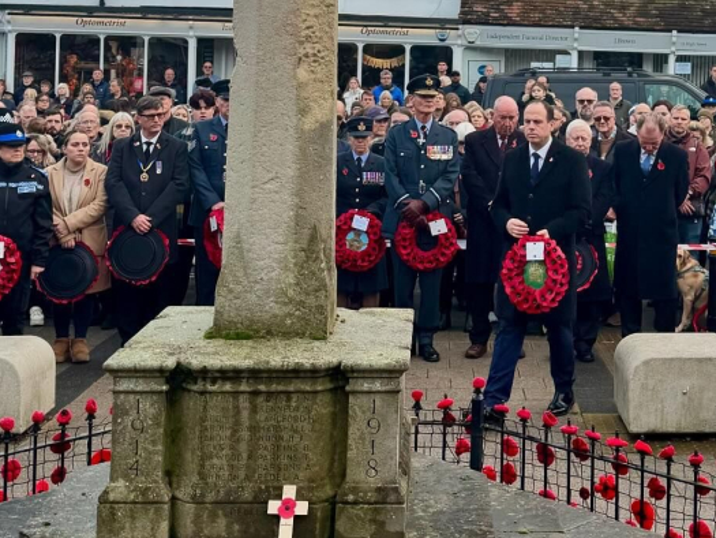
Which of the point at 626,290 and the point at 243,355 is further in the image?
the point at 626,290

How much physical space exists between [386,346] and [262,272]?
53 centimetres

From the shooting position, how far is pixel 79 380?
38.7 feet

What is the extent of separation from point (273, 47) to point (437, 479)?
2.06 metres

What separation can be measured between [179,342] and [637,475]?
383cm

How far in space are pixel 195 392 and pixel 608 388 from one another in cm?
641

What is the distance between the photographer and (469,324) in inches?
571

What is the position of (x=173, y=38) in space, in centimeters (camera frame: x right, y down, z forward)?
(-409, -511, 3460)

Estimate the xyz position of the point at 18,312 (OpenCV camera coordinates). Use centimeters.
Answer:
(-266, 34, 1221)

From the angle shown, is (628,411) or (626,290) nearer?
(628,411)

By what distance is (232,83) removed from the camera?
19.1 feet

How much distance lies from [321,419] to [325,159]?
96 centimetres

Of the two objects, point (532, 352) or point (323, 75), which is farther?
point (532, 352)

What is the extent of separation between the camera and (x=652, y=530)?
726cm

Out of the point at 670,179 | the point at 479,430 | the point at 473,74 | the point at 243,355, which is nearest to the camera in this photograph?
the point at 243,355

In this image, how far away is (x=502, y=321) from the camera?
10.3 metres

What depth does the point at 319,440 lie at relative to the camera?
5.58m

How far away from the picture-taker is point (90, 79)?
3496 centimetres

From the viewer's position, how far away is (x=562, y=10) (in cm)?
3375

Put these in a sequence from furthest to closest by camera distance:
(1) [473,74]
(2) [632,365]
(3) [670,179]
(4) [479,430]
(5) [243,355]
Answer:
(1) [473,74]
(3) [670,179]
(2) [632,365]
(4) [479,430]
(5) [243,355]

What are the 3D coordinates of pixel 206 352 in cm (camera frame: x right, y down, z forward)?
(-54, 30, 558)

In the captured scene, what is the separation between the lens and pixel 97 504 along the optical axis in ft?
19.6

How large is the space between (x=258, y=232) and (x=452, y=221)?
23.4ft
